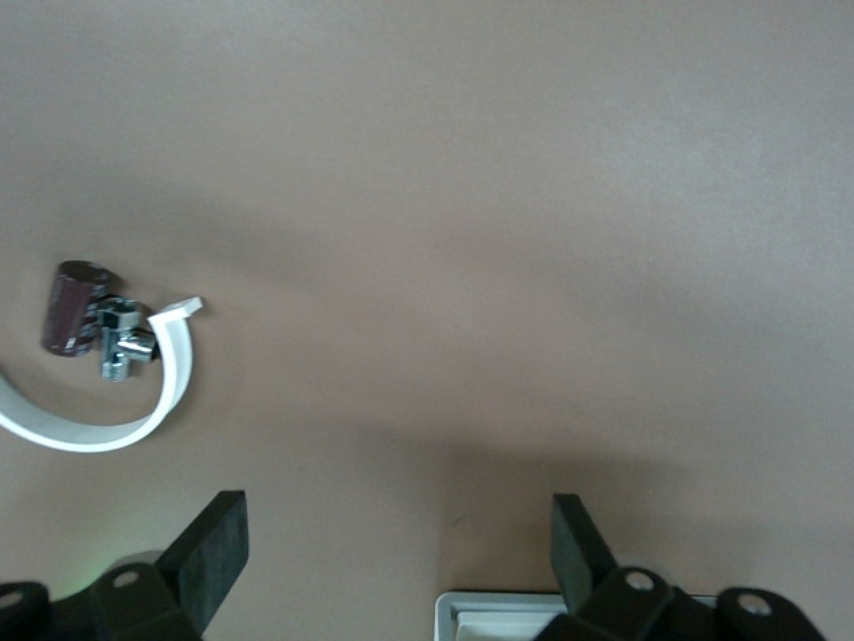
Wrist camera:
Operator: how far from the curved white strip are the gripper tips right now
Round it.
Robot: 36 cm
